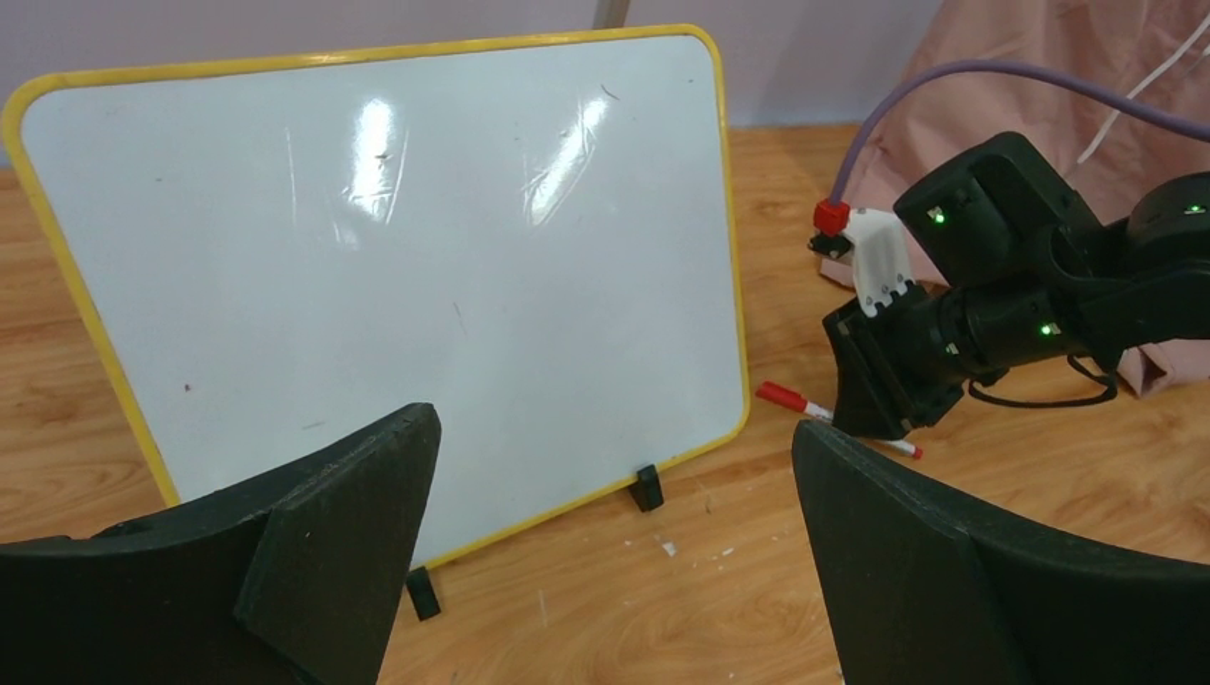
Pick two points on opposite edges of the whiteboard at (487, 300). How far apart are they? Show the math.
Real size ≈ 34.8 cm
Endpoints: (93, 332), (737, 280)
Size in pixels = √((737 - 93)² + (332 - 280)²) = 646 px
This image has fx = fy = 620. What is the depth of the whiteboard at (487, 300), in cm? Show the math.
Depth = focal length · real size / size in pixels = 620 · 34.8 / 646 = 33.4 cm
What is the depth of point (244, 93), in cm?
26.9
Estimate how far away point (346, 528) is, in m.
0.10
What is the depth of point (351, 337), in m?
0.31
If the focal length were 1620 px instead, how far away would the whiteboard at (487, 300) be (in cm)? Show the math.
Depth = focal length · real size / size in pixels = 1620 · 34.8 / 646 = 87.3 cm
